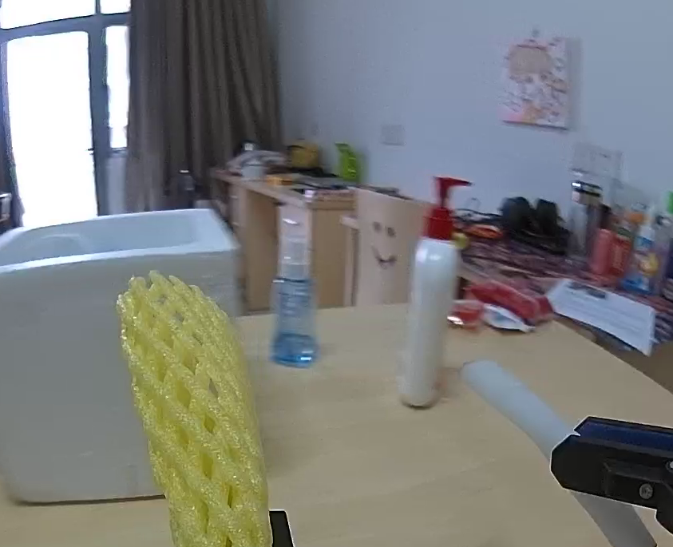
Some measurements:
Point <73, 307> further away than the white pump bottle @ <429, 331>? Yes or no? no
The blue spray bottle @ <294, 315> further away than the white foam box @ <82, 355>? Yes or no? yes
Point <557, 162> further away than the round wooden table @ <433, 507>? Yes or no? yes
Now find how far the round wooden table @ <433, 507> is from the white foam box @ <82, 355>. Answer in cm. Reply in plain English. Measured point to point, the white foam box @ <82, 355> and the round wooden table @ <433, 507> are 24.2 cm apart.
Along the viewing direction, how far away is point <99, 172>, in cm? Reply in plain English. From the viewpoint of this photo, point <99, 172> is 339.4 cm away.
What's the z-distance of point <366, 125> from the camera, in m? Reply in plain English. Looking through the camera, point <366, 125> is about 2.505 m away.
